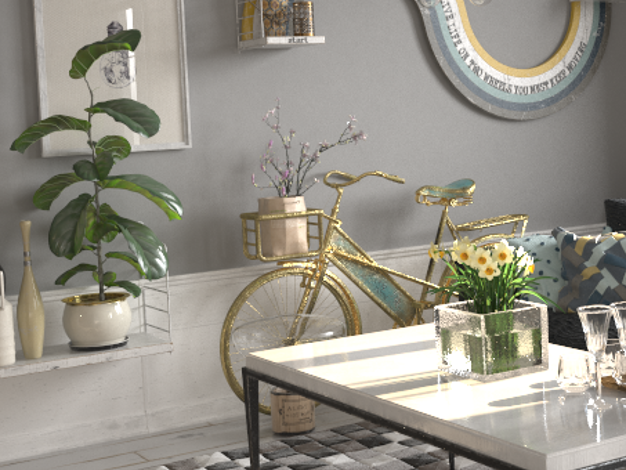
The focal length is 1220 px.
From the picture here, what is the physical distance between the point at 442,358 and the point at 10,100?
2.16 m

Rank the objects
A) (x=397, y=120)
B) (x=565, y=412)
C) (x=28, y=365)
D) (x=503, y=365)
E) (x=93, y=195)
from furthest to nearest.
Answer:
1. (x=397, y=120)
2. (x=93, y=195)
3. (x=28, y=365)
4. (x=503, y=365)
5. (x=565, y=412)

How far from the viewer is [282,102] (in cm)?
510

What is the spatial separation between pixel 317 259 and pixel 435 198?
0.75m

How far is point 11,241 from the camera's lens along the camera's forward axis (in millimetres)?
4639

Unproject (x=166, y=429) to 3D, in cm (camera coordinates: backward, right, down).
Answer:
(-493, -56, 75)

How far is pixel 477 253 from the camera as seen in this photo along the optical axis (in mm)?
3038

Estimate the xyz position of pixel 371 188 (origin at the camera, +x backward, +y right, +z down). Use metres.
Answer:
(-5.32, 0.25, -0.20)

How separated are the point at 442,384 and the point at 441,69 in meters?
2.58

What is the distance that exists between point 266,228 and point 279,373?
145cm

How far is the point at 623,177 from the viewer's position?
5984mm

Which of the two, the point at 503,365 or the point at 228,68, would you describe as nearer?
the point at 503,365

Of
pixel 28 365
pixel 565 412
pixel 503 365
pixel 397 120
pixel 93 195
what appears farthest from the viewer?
pixel 397 120

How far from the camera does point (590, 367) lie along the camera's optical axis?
10.4ft

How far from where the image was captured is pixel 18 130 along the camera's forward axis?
462 cm

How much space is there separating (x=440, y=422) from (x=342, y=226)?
2.55m

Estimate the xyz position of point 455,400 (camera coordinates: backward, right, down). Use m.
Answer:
(-2.93, 0.34, 0.39)

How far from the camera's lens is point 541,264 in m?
4.75

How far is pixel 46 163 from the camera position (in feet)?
15.3

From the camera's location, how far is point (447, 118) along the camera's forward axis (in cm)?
548

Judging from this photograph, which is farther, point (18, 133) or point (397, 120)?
point (397, 120)

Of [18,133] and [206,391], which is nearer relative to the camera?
[18,133]

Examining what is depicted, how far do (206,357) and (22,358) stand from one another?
2.59ft
